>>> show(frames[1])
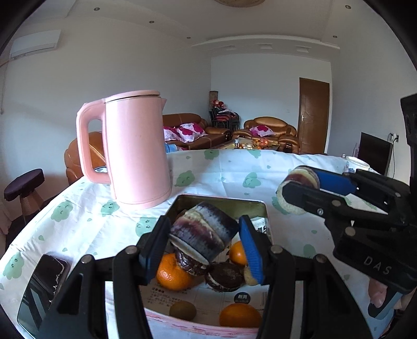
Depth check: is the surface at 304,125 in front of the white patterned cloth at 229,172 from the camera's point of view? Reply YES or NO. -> NO
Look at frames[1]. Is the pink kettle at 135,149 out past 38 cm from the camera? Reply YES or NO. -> NO
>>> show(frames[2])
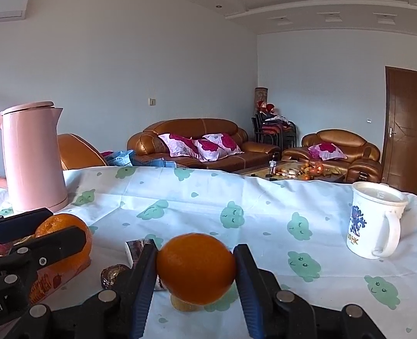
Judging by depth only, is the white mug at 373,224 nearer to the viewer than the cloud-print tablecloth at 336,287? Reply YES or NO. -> NO
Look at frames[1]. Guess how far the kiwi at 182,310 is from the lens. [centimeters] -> Roughly 11.3 cm.
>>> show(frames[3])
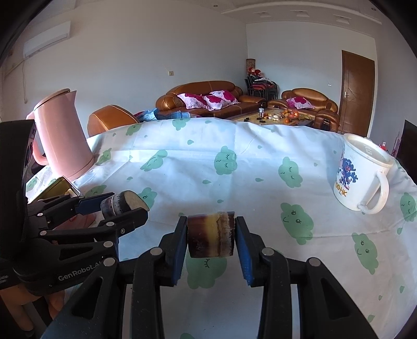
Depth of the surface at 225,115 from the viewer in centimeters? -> The camera is 231.7 cm from the surface at 225,115.
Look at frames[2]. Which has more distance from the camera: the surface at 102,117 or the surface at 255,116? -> The surface at 255,116, I'd say.
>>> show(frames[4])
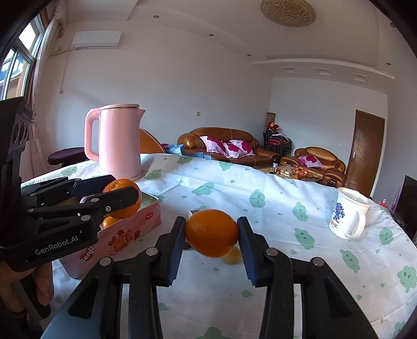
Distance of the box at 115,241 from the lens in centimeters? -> Roughly 18.6 cm.
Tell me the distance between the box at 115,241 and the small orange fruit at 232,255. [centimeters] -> About 16.7 cm apart.
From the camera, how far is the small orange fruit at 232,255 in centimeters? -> Depth: 20.1 cm.
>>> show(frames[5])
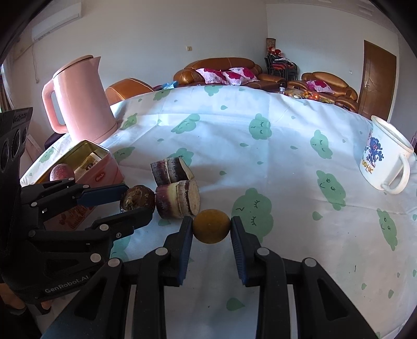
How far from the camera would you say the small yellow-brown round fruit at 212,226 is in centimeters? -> It's 10.7 cm away.
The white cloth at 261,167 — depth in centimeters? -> The white cloth at 261,167 sits about 20.7 cm away.
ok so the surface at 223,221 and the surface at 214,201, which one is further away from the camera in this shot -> The more distant is the surface at 214,201.
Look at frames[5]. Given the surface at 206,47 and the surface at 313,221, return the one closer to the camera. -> Looks like the surface at 313,221.
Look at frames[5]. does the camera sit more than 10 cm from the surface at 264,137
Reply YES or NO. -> YES
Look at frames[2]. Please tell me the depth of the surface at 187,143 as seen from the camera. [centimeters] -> Close to 268.6 cm.
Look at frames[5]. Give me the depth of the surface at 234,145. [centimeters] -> The camera is 24.7 cm from the surface at 234,145.
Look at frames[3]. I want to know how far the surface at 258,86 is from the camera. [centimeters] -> It's 325.9 cm away.
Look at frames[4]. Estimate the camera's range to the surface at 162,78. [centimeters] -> That's 223.3 cm.
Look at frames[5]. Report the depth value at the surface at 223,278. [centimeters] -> Approximately 11.3 cm.
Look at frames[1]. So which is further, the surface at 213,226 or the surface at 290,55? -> Looks like the surface at 290,55.
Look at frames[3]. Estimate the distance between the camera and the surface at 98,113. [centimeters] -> I'd estimate 108.4 cm.
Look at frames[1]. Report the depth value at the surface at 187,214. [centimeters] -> The camera is 10.8 cm from the surface at 187,214.
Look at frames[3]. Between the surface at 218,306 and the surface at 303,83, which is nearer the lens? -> The closer one is the surface at 218,306.
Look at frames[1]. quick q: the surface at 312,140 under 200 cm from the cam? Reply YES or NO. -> NO
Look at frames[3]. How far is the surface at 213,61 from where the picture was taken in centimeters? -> Its depth is about 282.7 cm.
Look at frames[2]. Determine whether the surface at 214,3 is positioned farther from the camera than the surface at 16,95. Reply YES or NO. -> YES
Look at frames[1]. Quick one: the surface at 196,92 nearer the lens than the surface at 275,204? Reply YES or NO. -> NO
